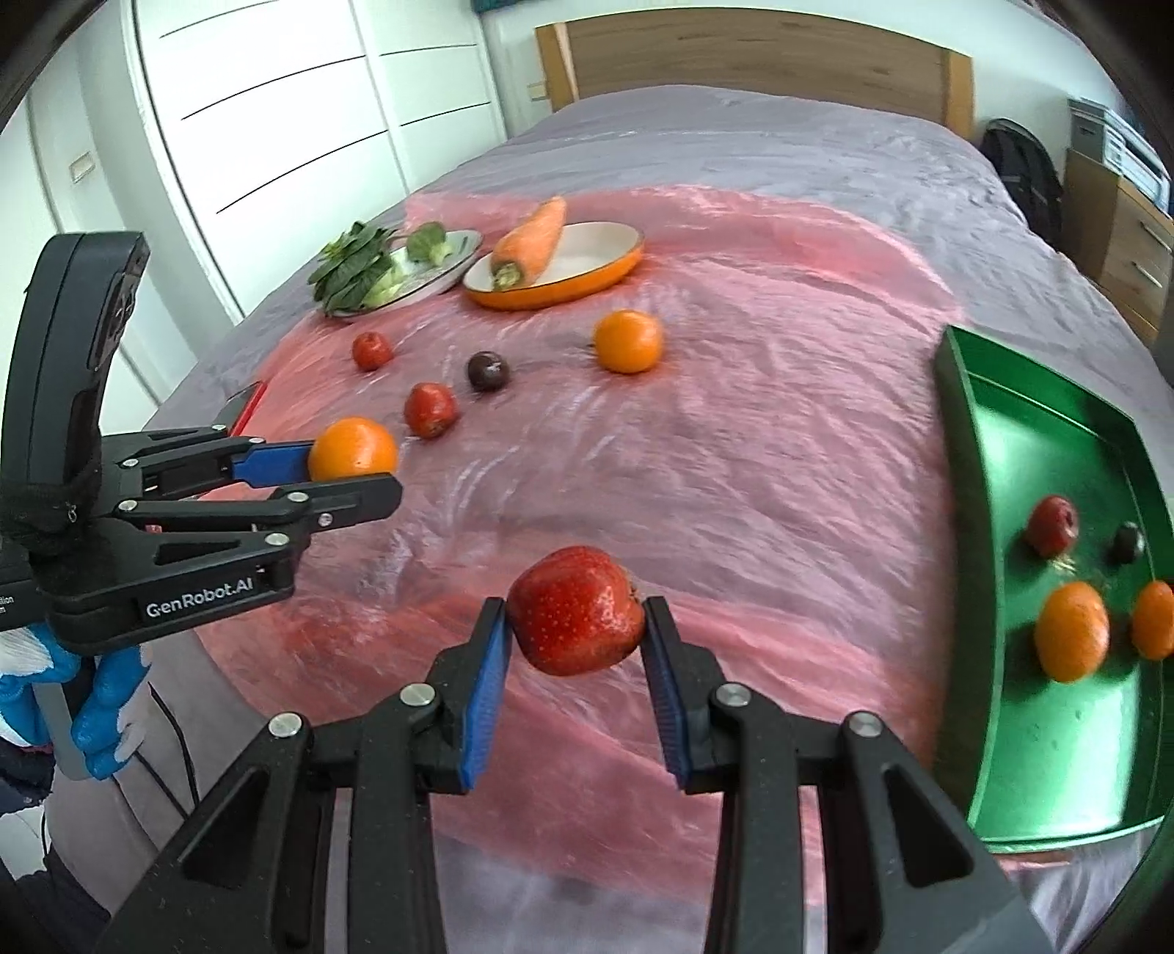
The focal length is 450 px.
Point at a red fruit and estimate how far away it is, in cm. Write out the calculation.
Position in the image: (577, 614)
Endpoints: (516, 639), (632, 586)
Apparent size = sqrt((632 - 516)^2 + (639 - 586)^2) = 128 px
Real size ≈ 3.1 cm
Distance = focal length * real size / apparent size = 450 * 3.1 / 128 = 10.9 cm
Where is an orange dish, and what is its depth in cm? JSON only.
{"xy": [596, 253], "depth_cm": 38.2}
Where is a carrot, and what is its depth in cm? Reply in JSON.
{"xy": [523, 253], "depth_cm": 34.5}
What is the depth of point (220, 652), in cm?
18.4
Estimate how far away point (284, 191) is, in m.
0.789
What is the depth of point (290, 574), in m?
0.106
